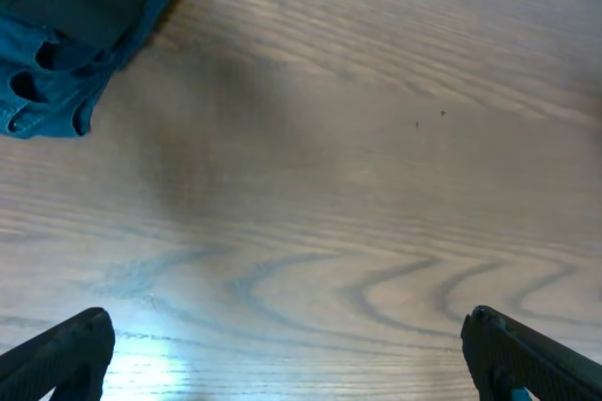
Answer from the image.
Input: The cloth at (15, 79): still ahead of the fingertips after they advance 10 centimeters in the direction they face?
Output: yes
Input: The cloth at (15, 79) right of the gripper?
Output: no
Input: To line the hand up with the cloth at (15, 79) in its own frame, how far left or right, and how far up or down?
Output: left 19.7 centimeters, then up 3.0 centimeters
